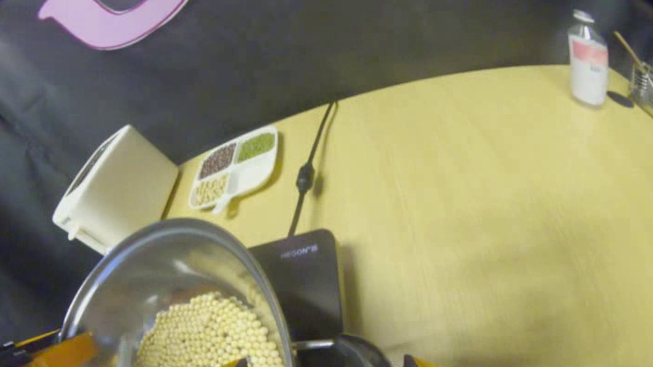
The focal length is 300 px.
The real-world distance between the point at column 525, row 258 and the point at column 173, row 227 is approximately 29.0 cm.
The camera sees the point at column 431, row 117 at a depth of 38.2 cm.
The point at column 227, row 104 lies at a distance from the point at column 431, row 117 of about 32.0 cm.
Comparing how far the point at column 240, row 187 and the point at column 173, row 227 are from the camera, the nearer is the point at column 173, row 227.
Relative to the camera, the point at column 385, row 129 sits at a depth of 39.4 cm.
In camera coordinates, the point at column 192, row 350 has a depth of 18.5 cm.
